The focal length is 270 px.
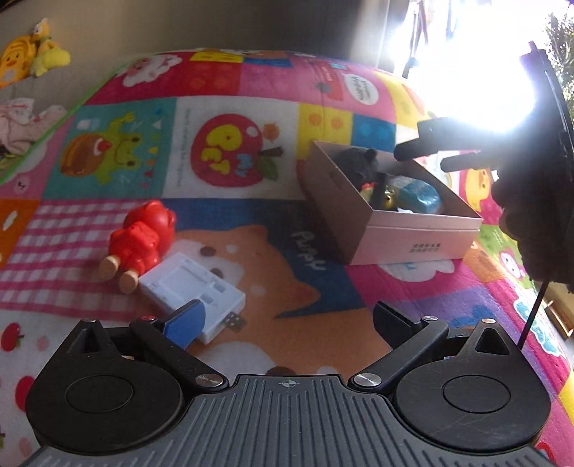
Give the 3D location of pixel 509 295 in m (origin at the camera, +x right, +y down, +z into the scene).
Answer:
(0.316, 0.082, 0.277)

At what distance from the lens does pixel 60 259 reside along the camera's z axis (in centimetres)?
20.4

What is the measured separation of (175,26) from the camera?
833mm

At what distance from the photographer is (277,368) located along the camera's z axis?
174 mm

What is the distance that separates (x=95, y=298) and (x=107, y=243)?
7.7 cm

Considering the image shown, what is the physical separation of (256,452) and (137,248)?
0.619ft

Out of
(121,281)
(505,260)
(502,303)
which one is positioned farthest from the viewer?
(505,260)

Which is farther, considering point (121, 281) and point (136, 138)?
point (136, 138)

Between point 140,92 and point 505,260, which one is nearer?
point 140,92

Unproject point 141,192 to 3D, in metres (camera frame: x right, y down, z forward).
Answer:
(-0.199, -0.061, 0.324)

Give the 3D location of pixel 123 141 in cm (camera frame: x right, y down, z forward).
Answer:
(-25.8, -15.1, 34.9)

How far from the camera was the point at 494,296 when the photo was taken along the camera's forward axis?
0.272 m

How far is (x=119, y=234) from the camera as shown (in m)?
0.187

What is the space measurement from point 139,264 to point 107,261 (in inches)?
1.09

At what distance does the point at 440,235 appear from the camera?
284mm

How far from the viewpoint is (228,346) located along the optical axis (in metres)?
0.181

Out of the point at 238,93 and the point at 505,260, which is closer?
the point at 238,93

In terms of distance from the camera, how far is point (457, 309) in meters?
0.247

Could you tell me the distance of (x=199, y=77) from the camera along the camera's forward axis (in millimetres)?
380

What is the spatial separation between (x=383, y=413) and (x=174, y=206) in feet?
1.051

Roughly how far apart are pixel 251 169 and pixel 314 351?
295 millimetres

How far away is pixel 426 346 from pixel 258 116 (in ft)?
1.336

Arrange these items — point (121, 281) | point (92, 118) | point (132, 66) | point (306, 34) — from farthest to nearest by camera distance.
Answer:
1. point (306, 34)
2. point (132, 66)
3. point (92, 118)
4. point (121, 281)
